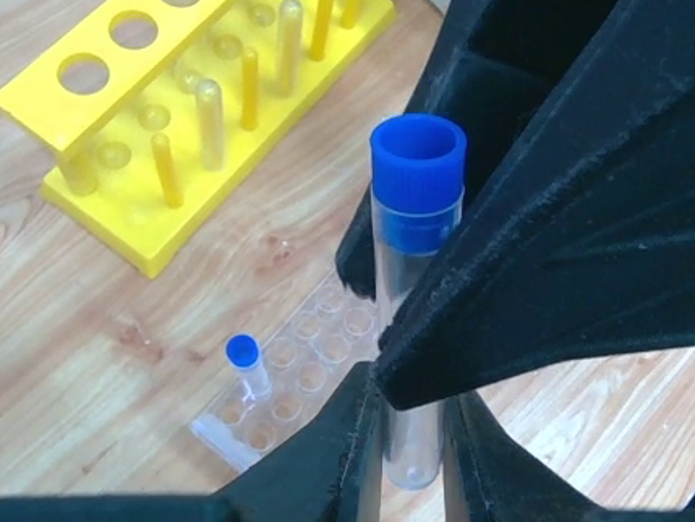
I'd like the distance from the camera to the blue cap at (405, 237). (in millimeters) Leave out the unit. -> 95
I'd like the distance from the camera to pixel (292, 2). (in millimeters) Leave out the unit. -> 358
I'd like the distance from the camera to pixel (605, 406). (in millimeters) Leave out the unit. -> 399
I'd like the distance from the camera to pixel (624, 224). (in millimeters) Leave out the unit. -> 81
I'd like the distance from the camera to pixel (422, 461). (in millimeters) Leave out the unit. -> 136
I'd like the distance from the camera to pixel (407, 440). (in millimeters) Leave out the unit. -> 131
